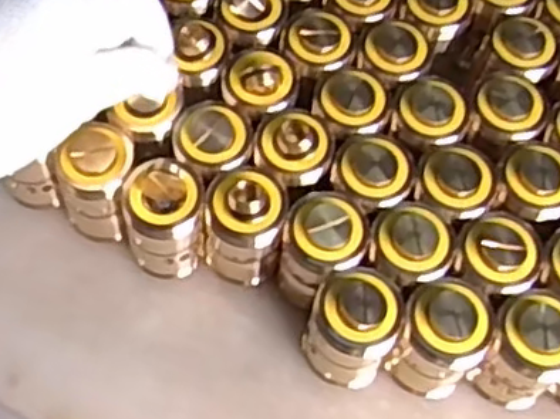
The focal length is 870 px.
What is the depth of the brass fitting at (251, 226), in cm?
42.9
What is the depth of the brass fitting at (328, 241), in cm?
42.4
